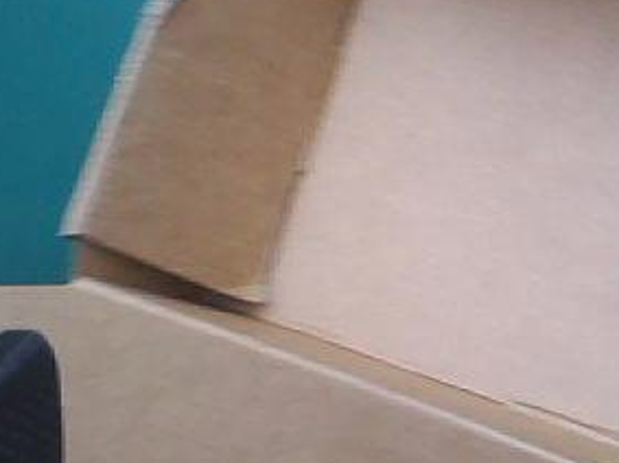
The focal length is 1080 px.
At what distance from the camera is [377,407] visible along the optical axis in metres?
0.33

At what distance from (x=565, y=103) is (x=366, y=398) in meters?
0.16

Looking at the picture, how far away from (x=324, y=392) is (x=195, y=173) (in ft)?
0.32

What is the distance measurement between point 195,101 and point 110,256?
61 millimetres

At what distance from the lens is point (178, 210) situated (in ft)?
1.26

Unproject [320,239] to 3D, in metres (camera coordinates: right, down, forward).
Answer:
(0.005, 0.003, 0.451)

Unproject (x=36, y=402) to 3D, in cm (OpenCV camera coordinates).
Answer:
(-2.8, 1.7, 11.5)

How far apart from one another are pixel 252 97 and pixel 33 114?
0.474 ft

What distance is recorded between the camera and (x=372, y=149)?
1.484 ft

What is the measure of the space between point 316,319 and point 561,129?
0.410 feet

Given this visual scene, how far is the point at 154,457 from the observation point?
0.35 metres

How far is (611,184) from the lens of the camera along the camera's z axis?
413mm

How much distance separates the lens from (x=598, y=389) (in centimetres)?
39.7

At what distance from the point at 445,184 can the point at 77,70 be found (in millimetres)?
186

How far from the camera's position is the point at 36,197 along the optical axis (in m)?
0.49

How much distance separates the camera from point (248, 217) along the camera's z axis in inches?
16.87

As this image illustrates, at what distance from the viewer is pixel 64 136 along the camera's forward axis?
49.8 centimetres

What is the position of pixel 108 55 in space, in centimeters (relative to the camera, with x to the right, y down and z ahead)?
(-9.4, -8.2, 50.2)
